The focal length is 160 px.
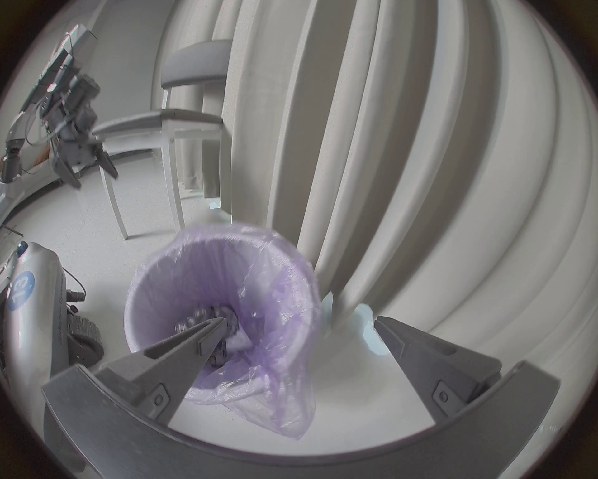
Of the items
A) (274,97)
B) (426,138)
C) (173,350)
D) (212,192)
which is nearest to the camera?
(173,350)

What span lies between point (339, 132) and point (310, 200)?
4.93 inches

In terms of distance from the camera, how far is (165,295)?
0.186 m

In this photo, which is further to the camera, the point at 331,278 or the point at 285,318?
the point at 331,278

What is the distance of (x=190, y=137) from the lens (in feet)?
1.835

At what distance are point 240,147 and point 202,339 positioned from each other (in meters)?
0.473

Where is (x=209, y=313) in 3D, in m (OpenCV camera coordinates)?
(-0.166, 0.135, 0.262)

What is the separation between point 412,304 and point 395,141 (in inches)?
12.17

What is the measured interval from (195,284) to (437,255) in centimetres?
42.7

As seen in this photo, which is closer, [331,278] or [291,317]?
[291,317]

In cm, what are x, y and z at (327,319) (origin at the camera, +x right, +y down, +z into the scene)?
(8.2, 22.2, 42.8)

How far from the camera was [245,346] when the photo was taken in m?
0.251

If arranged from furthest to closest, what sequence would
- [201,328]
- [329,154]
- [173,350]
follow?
[329,154] > [201,328] > [173,350]

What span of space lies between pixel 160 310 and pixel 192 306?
6.7 cm

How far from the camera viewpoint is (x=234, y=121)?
362mm

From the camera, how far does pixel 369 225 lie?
0.976ft

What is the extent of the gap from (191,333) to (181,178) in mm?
1172

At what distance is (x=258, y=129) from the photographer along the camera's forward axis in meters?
0.371

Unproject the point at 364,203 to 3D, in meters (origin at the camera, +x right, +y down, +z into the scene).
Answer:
(0.110, -0.063, 0.257)

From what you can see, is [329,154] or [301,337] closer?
[301,337]

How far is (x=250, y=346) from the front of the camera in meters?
0.252

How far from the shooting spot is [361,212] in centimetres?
26.8

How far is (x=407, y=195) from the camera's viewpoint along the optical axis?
180 millimetres
